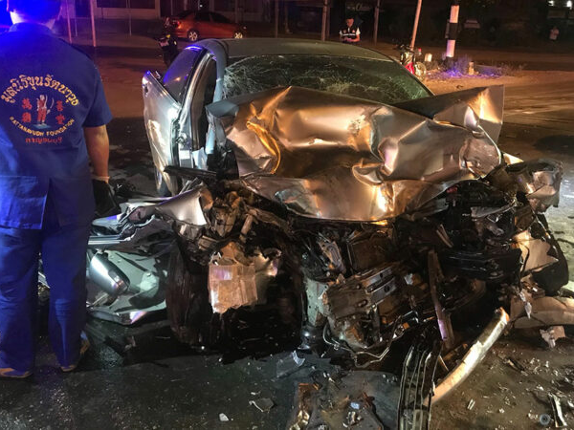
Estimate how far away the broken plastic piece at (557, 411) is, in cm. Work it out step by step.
Opposite edges: (554, 394), (561, 428)
True size ≈ 18.1 cm
Size in the image = √((561 − 554)² + (428 − 394)²) = 35 px
Focal length ≈ 540 px
Depth = focal length × true size ÷ size in the image = 540 × 18.1 ÷ 35 = 279.3 cm
